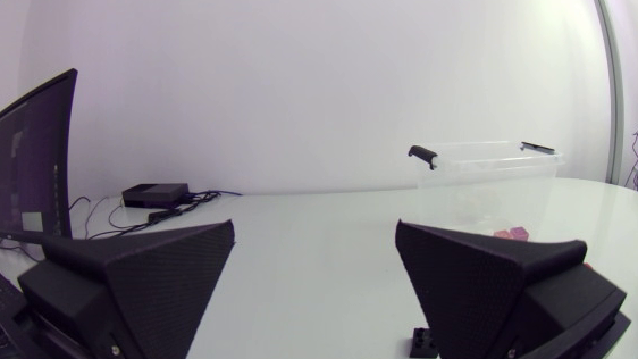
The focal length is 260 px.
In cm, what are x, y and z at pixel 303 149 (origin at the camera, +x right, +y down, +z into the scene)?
(-4.7, -9.3, 79.3)

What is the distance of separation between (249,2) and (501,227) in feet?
2.94

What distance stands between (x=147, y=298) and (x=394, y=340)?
28.7 centimetres

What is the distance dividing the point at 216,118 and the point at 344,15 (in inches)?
20.71

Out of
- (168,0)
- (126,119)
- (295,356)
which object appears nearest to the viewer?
(295,356)

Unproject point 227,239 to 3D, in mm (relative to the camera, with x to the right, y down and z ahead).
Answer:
(-36, 24, 97)

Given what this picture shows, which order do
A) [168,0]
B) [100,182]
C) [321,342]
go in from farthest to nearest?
[100,182] > [168,0] > [321,342]

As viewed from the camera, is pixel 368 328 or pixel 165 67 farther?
pixel 165 67

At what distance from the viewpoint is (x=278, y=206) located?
28.46 inches

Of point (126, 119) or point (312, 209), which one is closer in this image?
point (312, 209)

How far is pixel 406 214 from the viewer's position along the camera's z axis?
600 millimetres

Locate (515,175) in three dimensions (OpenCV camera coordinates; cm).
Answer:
(30.7, 0.0, 31.6)

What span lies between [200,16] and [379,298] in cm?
93.2

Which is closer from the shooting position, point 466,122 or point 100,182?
point 466,122

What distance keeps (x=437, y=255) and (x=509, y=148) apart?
0.56m

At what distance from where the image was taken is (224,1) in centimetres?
66.0

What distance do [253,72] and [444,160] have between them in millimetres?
629

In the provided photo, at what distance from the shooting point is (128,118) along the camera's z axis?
31.19 inches

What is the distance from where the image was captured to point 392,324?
276 mm

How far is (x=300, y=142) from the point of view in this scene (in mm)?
788

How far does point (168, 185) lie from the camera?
2.539ft

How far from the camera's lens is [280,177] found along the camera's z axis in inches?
32.30

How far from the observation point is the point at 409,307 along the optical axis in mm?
301
